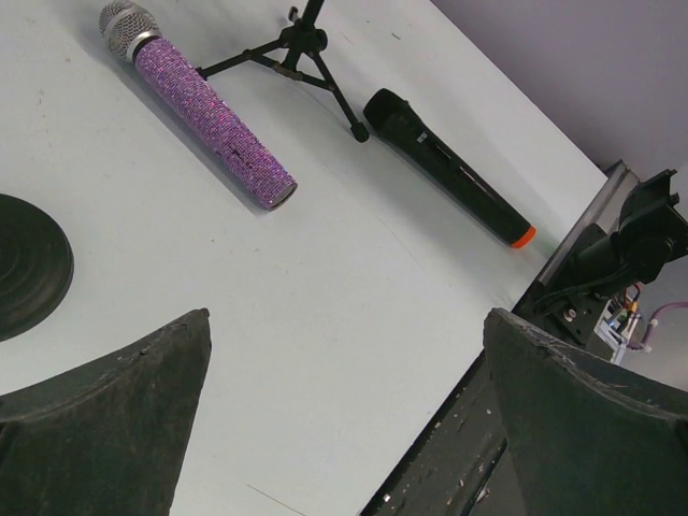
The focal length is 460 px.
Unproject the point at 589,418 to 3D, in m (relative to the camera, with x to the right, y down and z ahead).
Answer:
(0.044, 0.029, 0.081)

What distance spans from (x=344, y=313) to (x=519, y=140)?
0.426 m

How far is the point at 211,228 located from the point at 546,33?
651 mm

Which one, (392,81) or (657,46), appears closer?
(392,81)

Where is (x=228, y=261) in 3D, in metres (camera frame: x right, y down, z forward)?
(-0.097, 0.003, 0.390)

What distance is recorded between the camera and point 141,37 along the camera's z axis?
42.3 cm

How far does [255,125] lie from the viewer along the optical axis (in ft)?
1.555

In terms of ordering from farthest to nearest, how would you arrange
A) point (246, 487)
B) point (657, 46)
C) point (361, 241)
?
point (657, 46), point (361, 241), point (246, 487)

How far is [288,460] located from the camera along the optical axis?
0.334 meters

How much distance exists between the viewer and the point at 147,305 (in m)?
0.346

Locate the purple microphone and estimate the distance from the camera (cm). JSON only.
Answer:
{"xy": [198, 108], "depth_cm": 42.2}

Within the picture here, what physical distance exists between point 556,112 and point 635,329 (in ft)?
1.347

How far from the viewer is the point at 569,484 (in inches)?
3.53

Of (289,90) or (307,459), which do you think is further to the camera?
(289,90)

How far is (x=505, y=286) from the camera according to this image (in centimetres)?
51.2

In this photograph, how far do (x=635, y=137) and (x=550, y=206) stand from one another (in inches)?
9.88

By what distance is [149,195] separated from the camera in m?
0.390

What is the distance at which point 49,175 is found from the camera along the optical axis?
1.190 ft
